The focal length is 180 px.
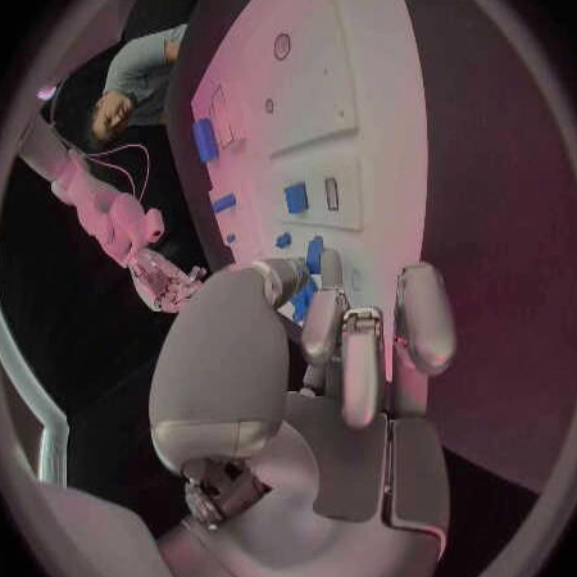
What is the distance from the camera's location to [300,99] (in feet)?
0.379

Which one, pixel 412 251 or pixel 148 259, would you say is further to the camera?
pixel 148 259

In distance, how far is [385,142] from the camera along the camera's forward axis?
9.5cm

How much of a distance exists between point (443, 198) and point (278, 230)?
0.187 meters

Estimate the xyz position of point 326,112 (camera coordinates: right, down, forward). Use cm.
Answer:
(2.8, -11.0, 10.8)

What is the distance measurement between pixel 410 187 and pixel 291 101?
0.116 metres

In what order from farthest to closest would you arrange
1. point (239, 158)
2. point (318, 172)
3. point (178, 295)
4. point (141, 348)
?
point (141, 348) → point (178, 295) → point (239, 158) → point (318, 172)

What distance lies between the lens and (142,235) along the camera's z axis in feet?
0.934

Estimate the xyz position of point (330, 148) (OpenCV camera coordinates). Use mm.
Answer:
(34, -95, 127)

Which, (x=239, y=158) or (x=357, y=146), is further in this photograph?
(x=239, y=158)

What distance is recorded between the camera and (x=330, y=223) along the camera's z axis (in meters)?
0.156

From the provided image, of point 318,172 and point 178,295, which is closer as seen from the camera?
point 318,172

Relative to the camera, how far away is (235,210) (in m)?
0.296

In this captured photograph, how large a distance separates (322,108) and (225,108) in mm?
165

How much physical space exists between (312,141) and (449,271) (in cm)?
14.1

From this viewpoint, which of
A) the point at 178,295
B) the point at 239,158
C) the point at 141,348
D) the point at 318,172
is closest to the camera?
the point at 318,172

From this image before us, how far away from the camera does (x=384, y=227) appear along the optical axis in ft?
0.414

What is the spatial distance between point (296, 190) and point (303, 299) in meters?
0.112

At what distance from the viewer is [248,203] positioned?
0.256 meters

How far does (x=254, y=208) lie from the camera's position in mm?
248

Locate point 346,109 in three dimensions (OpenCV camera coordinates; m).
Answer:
(0.041, -0.104, 0.097)

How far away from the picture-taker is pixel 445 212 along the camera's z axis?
0.085 m

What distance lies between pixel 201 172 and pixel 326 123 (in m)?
0.381
